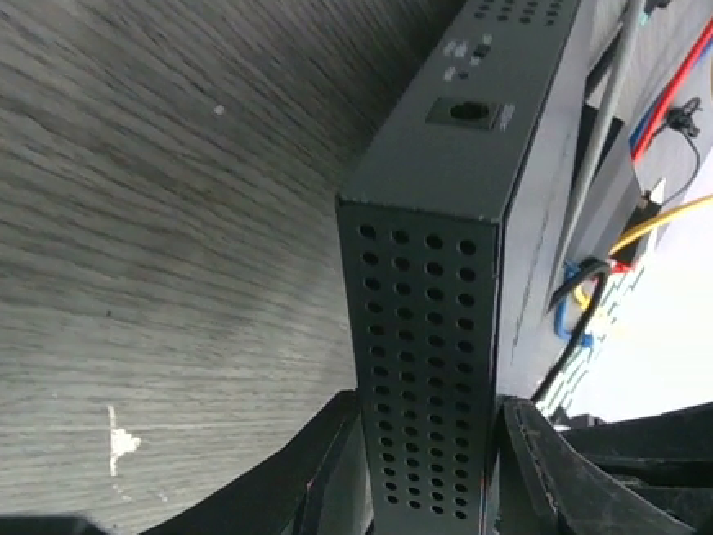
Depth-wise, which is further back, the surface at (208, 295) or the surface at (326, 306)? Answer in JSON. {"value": "surface at (326, 306)"}
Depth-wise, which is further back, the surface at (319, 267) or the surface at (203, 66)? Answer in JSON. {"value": "surface at (319, 267)"}
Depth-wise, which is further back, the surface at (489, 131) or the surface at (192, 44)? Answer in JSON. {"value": "surface at (192, 44)"}
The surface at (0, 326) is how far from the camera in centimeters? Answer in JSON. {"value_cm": 13}
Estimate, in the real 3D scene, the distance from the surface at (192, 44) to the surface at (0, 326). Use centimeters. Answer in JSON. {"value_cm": 6}
